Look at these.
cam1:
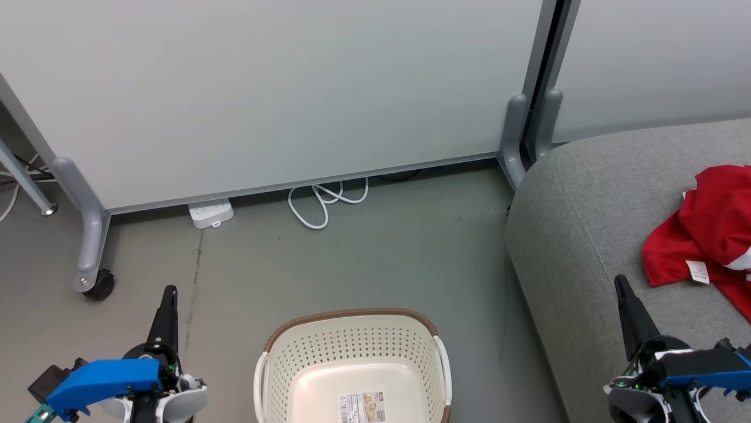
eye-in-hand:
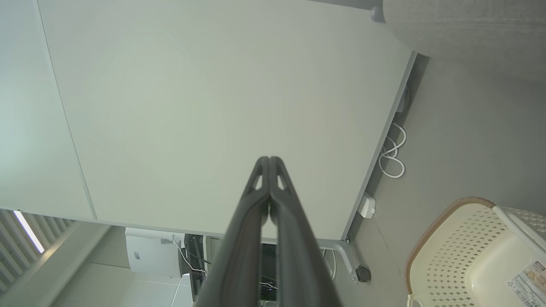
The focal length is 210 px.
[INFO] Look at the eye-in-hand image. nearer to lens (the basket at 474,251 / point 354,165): basket at 474,251
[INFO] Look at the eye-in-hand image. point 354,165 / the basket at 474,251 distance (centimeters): 44.4
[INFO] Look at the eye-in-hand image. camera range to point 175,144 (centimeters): 77.8
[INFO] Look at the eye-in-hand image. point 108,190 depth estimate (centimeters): 87.4
